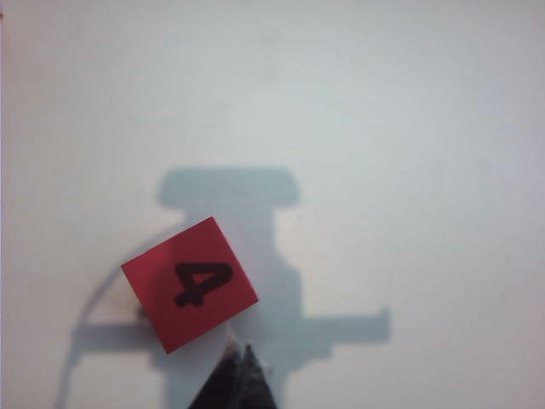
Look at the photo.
Operator: Estimate the straight-line distance from the gripper tips to the red cube @ 190,283. Give it in cm.
Robot: Approximately 10.5 centimetres
